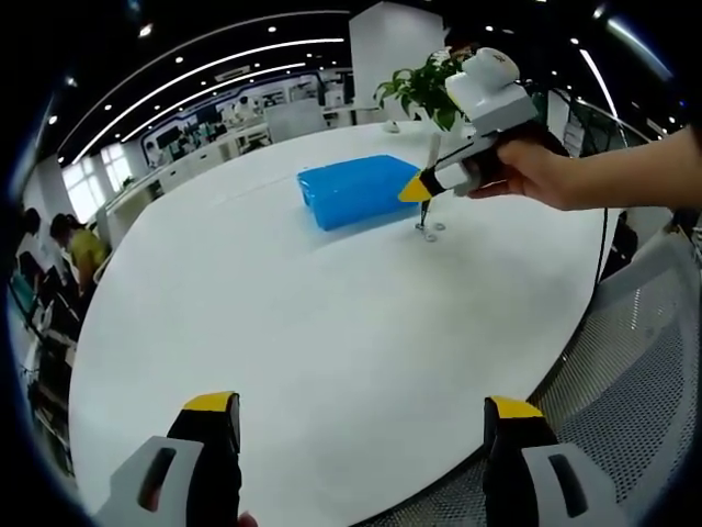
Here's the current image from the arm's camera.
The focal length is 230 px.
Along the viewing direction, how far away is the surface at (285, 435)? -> 13 cm
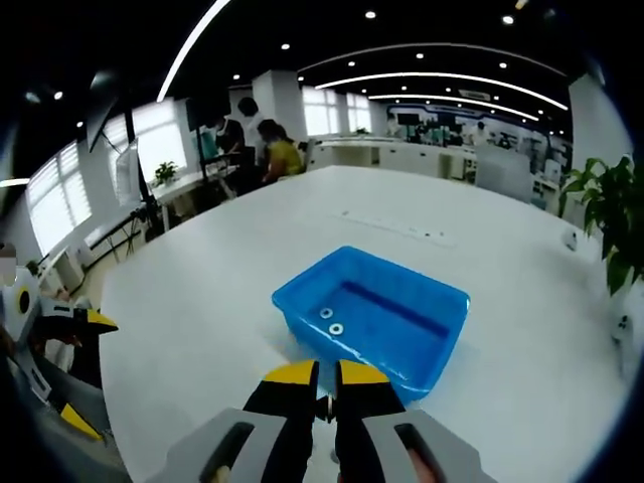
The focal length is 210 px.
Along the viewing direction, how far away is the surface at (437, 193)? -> 60 cm
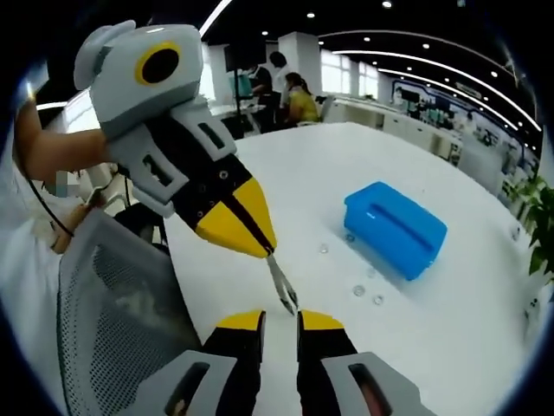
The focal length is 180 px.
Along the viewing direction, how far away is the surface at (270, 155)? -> 56 cm
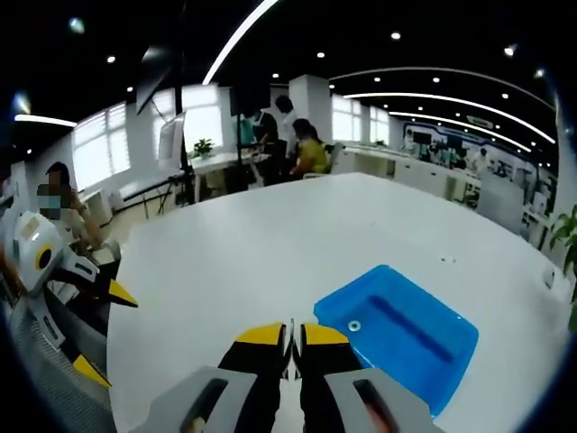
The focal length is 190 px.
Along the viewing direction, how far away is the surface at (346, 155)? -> 281 cm
